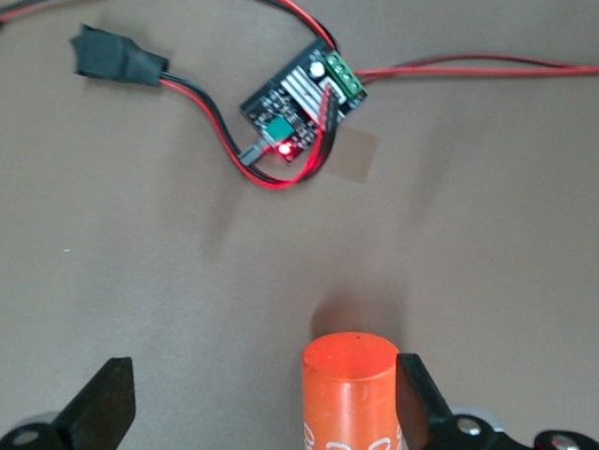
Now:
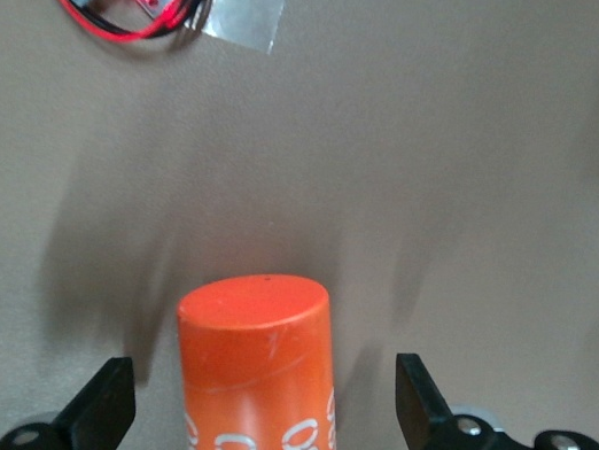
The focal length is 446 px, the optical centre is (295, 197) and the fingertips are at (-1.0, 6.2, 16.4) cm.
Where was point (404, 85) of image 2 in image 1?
[461, 201]
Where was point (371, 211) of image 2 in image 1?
[432, 289]
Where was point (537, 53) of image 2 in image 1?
[569, 173]
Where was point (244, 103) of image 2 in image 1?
[348, 218]
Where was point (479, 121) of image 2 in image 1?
[519, 224]
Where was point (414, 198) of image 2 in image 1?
[466, 279]
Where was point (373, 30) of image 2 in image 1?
[439, 163]
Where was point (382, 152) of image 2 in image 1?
[443, 247]
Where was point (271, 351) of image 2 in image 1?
[363, 396]
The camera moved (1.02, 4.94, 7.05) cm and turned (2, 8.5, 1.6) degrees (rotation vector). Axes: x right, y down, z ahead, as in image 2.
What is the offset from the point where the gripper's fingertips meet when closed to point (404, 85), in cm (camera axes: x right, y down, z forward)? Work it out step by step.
Match in image 1: (461, 201)
Lens distortion: small
With the camera's turn undone = (461, 201) rotated by (-2, -8.5, -1.6) degrees = (389, 213)
Shift in y = 213 - 85 = 128 px
Pixels from centre = 213 - 197 = 16 px
Depth = (focal length × move down - pixels from centre × move ahead) / shift = (446 × 4.94 - 16 × 7.05) / 128 = (2203.24 - 112.8) / 128 = 2090.44 / 128 = 16.3 cm
Right of the camera = (x - centre x) × depth / focal length = (404 - 295) × 16.3 / 446 = 4.0 cm
Down from the camera = (y - centre y) × depth / focal length = (85 - 197) × 16.3 / 446 = -4.1 cm
From the fingertips = (right, down, depth) - fingertips = (4.0, -4.1, 16.3) - (-1.0, 6.2, 16.4) = (5.0, -10.3, -0.1) cm
Is that point where the fingertips would close? no
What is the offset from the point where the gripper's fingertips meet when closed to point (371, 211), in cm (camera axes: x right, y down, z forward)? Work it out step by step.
Match in image 1: (432, 289)
Lens distortion: small
With the camera's turn undone = (432, 289) rotated by (-2, -8.5, -1.6) degrees = (366, 299)
Shift in y = 299 - 211 = 88 px
Pixels from centre = 299 - 197 = 102 px
Depth = (focal length × move down - pixels from centre × move ahead) / shift = (446 × 4.94 - 102 × 7.05) / 88 = (2203.24 - 719.1) / 88 = 1484.14 / 88 = 16.9 cm
Right of the camera = (x - centre x) × depth / focal length = (371 - 295) × 16.9 / 446 = 2.9 cm
Down from the camera = (y - centre y) × depth / focal length = (211 - 197) × 16.9 / 446 = 0.5 cm
From the fingertips = (right, down, depth) - fingertips = (2.9, 0.5, 16.9) - (-1.0, 6.2, 16.4) = (3.9, -5.7, 0.5) cm
Is that point where the fingertips would close? no
